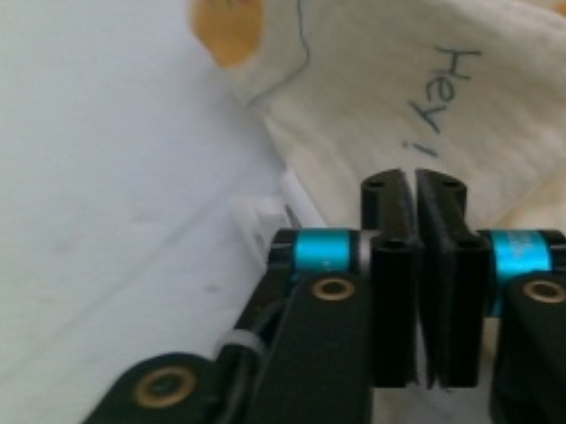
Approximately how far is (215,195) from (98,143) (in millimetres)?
43

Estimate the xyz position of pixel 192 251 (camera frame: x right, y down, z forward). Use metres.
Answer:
(-0.023, 0.010, 0.135)

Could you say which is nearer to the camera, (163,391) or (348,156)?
(163,391)

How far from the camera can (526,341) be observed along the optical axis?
2.45 inches

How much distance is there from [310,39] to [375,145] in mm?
32

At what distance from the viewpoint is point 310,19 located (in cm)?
12.3

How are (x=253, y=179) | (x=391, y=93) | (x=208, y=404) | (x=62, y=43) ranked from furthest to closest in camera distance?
(x=62, y=43)
(x=253, y=179)
(x=391, y=93)
(x=208, y=404)

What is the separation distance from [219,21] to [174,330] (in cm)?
8.7

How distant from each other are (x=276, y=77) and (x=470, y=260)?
0.275 ft

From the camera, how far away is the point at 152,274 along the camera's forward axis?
0.133 meters

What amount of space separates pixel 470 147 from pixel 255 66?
0.213 ft

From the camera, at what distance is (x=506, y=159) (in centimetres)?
11.3

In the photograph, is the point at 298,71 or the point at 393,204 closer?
the point at 393,204

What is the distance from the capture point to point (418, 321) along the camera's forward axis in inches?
3.36

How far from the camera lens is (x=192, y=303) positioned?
0.419ft

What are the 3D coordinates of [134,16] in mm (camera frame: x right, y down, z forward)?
(-54, -72, 186)

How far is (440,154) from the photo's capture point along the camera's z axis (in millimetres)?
119

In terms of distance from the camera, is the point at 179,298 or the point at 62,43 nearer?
the point at 179,298

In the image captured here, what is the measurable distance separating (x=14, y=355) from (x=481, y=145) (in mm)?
123

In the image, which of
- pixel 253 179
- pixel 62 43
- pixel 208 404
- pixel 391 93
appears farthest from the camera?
pixel 62 43

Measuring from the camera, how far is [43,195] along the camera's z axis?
0.493ft

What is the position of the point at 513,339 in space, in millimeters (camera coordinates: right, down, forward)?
(33, 18, 67)

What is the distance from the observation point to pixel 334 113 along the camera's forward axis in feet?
0.419
